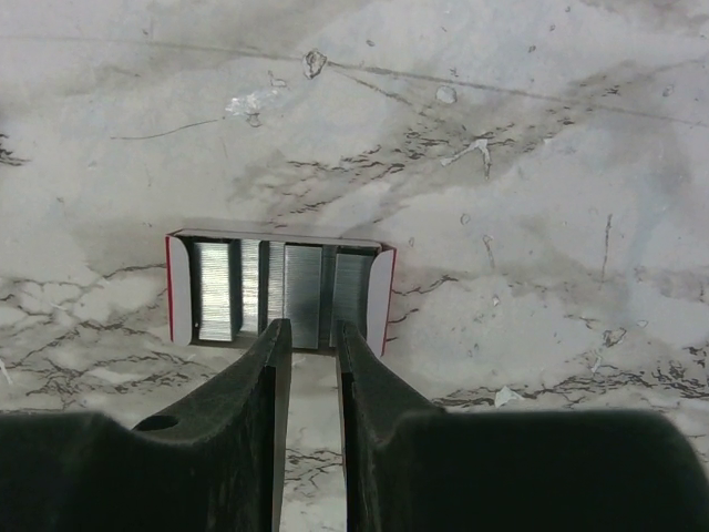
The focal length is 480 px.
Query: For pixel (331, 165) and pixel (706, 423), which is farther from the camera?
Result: pixel (706, 423)
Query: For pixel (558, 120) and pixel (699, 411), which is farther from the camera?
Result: pixel (699, 411)
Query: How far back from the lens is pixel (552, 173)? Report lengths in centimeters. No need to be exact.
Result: 16
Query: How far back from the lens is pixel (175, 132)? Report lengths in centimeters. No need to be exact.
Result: 15
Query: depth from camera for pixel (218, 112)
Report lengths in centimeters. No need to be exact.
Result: 15
